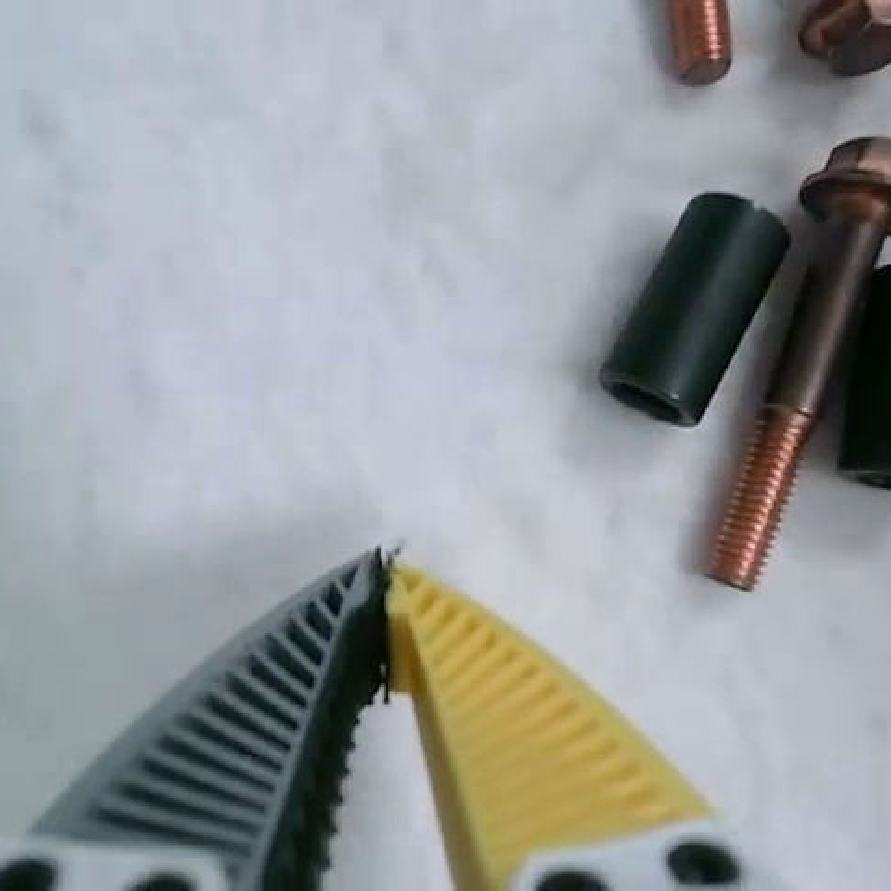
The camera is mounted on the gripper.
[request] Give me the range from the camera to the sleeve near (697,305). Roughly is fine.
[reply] around 5 inches
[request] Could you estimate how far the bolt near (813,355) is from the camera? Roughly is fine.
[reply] around 5 inches
